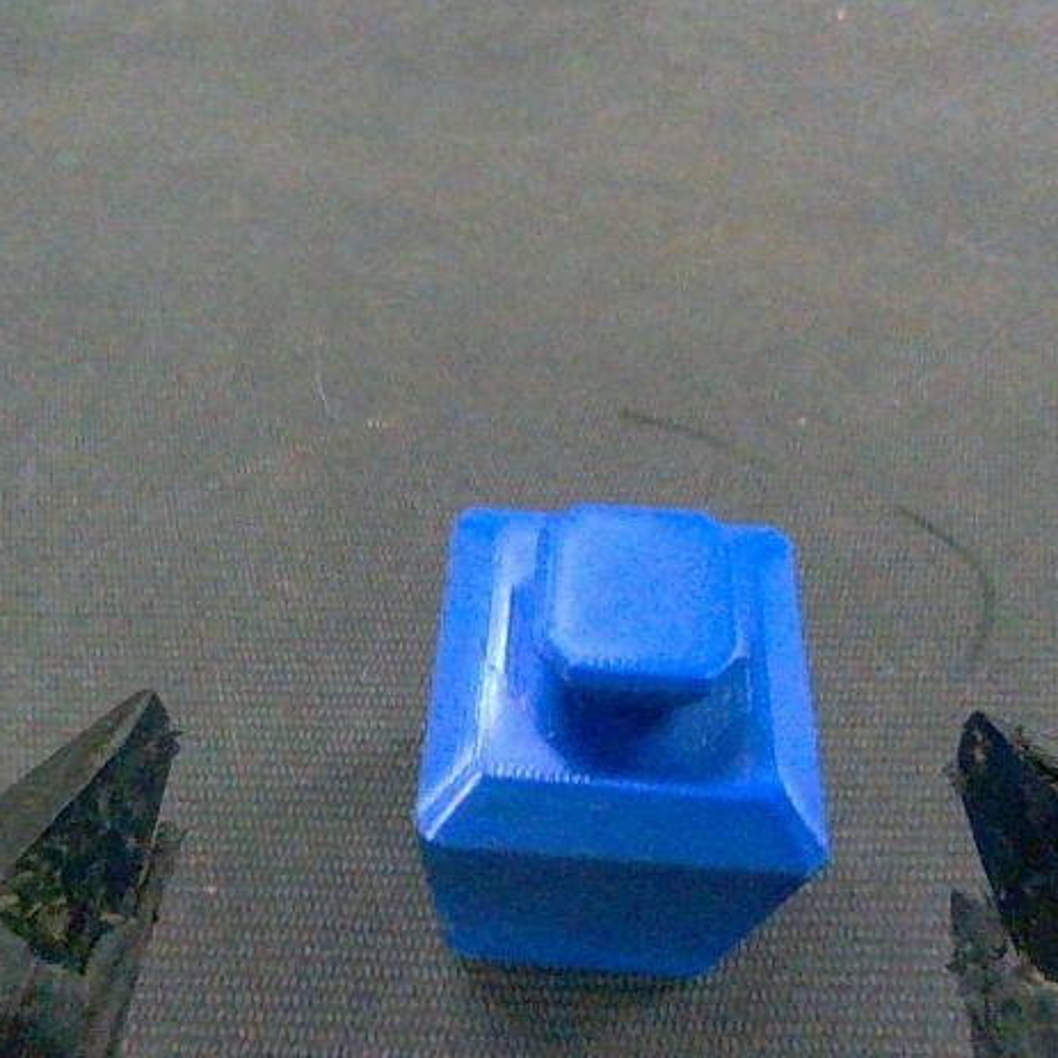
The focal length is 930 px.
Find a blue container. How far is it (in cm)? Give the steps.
Location: (622, 789)
Edges: (427, 724), (817, 754)
Size in pixels = √((817 - 427)² + (754 - 724)²) = 391 px
True size ≈ 4.3 cm
Depth = focal length × true size / size in pixels = 930 × 4.3 / 391 = 10.2 cm
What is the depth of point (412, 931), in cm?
16.3
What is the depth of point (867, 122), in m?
0.346
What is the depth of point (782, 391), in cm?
24.9
